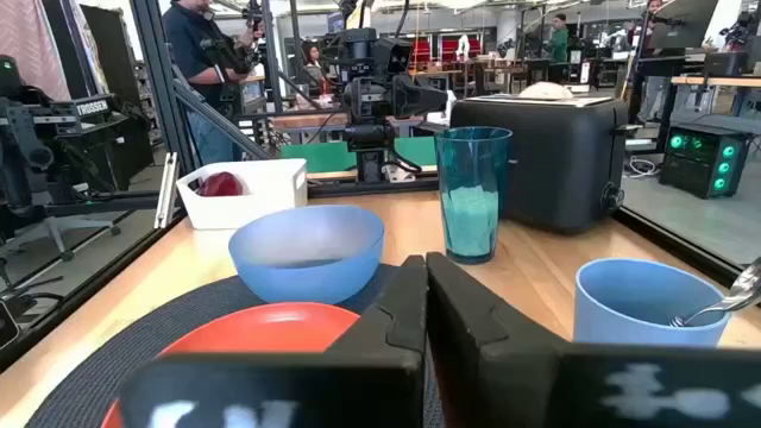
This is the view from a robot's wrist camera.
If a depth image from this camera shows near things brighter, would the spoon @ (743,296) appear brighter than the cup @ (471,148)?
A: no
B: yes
B: yes
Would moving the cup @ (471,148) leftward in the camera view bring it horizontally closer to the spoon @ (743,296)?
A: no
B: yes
A: no
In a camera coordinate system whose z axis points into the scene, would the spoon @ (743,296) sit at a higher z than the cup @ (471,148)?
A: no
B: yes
A: no
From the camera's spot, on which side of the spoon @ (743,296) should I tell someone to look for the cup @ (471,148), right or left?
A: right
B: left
B: left
